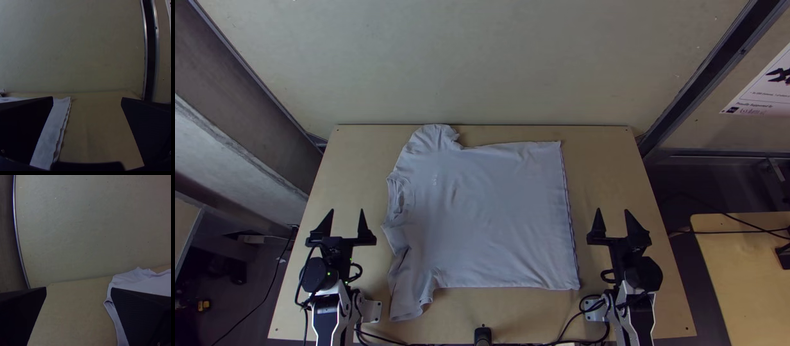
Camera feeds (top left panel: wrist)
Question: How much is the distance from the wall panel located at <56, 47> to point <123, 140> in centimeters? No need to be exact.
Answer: 50cm

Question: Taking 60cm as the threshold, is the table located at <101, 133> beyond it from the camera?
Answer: no

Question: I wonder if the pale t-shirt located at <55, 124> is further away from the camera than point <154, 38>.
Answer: no

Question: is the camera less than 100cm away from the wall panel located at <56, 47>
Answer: yes

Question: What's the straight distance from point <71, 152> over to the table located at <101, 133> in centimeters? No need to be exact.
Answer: 10cm

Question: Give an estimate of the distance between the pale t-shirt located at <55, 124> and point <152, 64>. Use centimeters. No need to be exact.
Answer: 59cm

